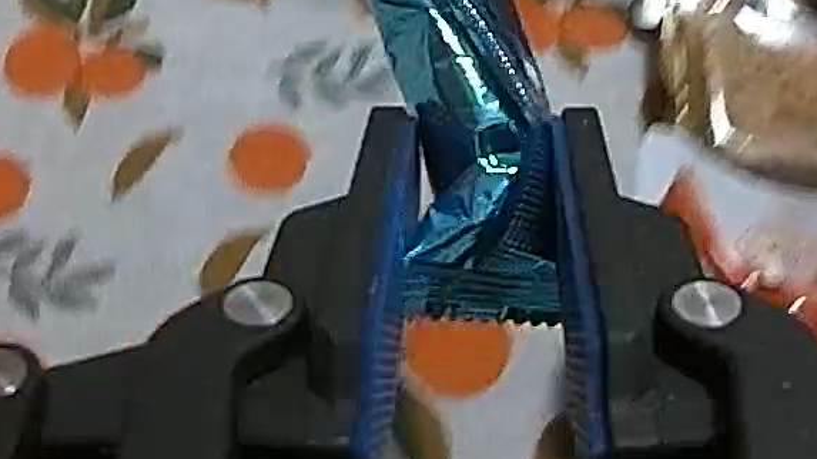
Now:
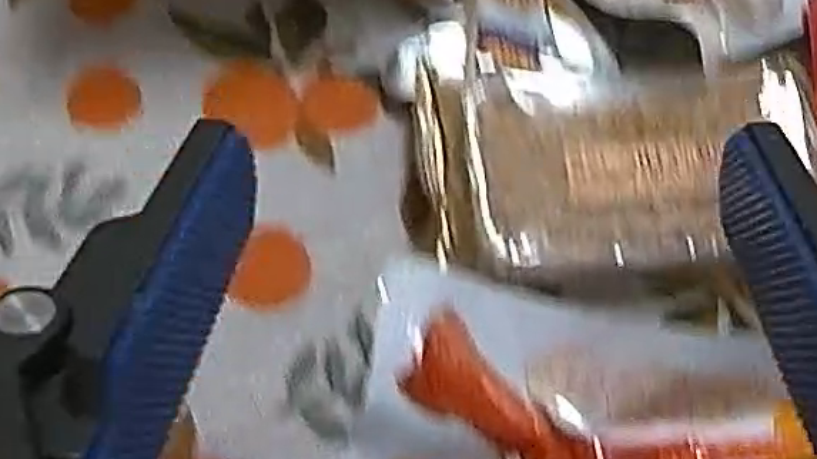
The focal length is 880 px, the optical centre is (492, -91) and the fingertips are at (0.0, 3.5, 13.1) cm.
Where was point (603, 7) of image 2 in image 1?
out of view
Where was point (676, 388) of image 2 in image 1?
out of view
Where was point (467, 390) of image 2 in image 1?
[698, 238]
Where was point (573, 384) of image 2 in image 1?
[778, 248]
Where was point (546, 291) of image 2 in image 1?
[762, 175]
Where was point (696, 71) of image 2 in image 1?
out of view
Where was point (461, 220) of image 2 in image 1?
[697, 115]
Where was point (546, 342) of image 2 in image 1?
[758, 215]
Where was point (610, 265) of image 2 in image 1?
[811, 164]
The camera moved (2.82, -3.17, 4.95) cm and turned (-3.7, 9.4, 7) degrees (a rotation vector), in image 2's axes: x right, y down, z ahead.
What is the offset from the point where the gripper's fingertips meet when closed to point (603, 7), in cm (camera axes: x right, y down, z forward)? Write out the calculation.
Match in image 1: out of view, so can't triangulate
Estimated depth ≈ 23.9 cm
Right of the camera = (x - centre x) * depth / focal length = (603 - 492) * 23.9 / 880 = 3.0 cm
Down from the camera = (y - centre y) * depth / focal length = (7 - (-91)) * 23.9 / 880 = 2.7 cm
From the fingertips = (right, down, depth) - fingertips = (3.0, 2.7, 23.9) - (0.0, 3.5, 13.1) = (3.0, -0.8, 10.8) cm
Is that point where the fingertips would close? no
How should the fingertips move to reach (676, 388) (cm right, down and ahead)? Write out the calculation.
Match in image 1: out of view, so can't triangulate
Estimated depth ≈ 14.9 cm
Right of the camera ≈ 3.6 cm
Down from the camera ≈ 9.2 cm
From the fingertips = (right, down, depth) - fingertips = (3.6, 9.2, 14.9) - (0.0, 3.5, 13.1) = (3.6, 5.7, 1.8) cm
Is that point where the fingertips would close? no
